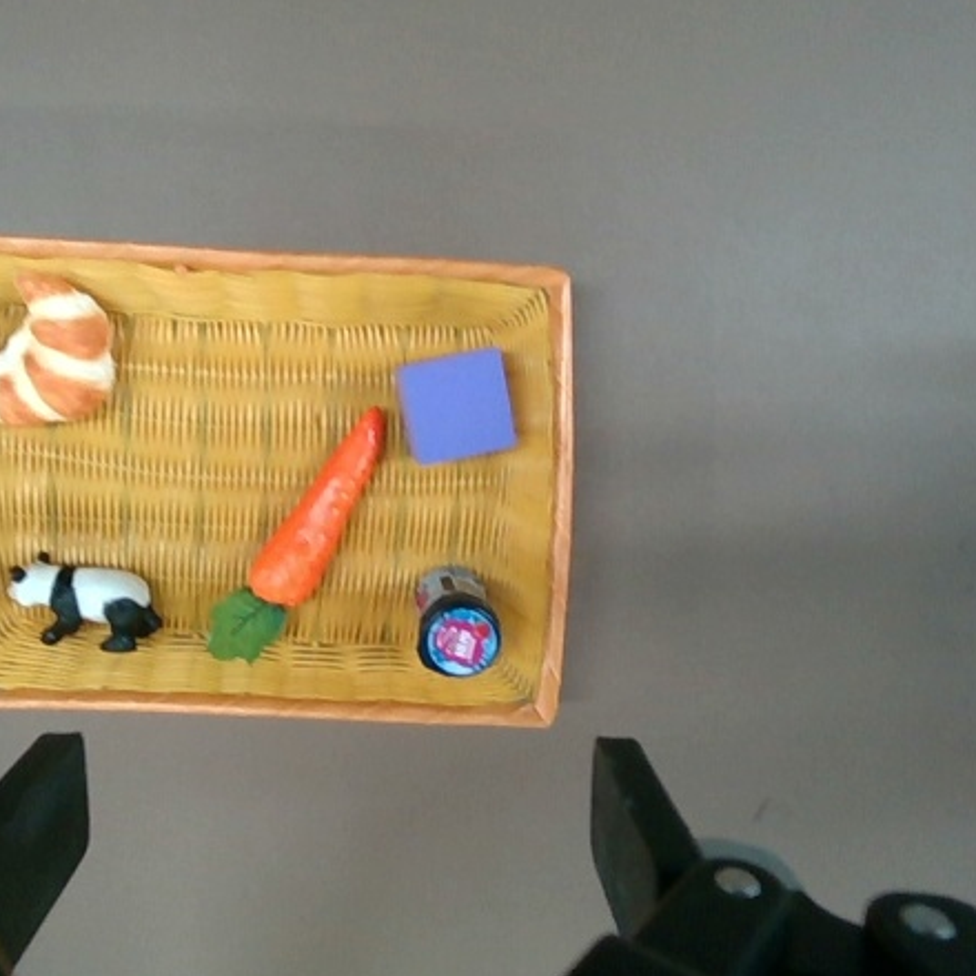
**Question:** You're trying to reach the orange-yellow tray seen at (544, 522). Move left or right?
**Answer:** right

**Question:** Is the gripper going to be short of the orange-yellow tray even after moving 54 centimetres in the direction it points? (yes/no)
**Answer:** no

